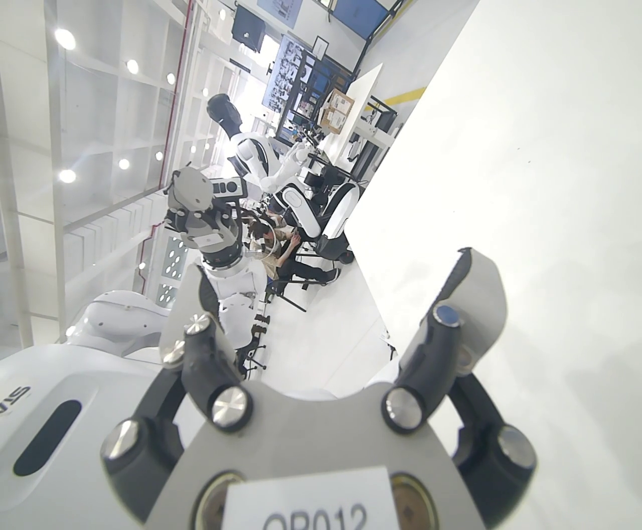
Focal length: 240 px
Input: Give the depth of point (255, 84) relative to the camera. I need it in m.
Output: 4.881 metres
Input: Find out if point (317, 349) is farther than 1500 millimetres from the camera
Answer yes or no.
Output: yes
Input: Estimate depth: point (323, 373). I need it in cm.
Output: 202.2 centimetres
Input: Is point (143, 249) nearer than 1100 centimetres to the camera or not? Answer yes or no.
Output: yes
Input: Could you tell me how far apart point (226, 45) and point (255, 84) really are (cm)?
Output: 82.3 centimetres
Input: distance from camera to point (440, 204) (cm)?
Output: 34.7 centimetres
